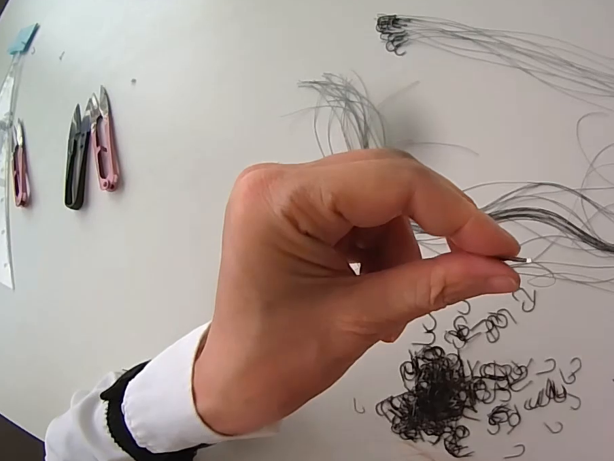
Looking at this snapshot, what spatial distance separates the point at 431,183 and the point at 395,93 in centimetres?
18.6

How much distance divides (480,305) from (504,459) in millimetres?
110

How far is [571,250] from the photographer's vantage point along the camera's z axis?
23.5 centimetres

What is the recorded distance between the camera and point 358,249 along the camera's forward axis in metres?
0.148

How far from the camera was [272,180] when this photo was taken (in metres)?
0.112

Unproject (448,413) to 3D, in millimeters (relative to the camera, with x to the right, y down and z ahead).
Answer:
(86, 116, 237)

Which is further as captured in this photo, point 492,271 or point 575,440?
point 575,440

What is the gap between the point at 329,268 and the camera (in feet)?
0.393

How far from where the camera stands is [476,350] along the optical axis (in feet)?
0.788

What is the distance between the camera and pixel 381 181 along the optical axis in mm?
109

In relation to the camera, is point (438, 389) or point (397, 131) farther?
point (397, 131)

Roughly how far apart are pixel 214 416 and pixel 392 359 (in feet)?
0.477

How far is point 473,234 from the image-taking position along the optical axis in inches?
4.42

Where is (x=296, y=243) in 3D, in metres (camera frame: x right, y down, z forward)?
(-0.003, 0.003, 0.112)

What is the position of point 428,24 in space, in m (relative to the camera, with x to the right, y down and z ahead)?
(0.081, -0.157, 0.280)

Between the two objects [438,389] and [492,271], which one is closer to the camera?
[492,271]

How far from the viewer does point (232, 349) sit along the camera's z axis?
124 millimetres

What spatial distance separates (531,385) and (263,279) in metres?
0.209

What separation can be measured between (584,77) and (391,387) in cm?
26.7

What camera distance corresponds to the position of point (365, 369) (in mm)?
253

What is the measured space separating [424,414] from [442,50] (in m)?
0.252
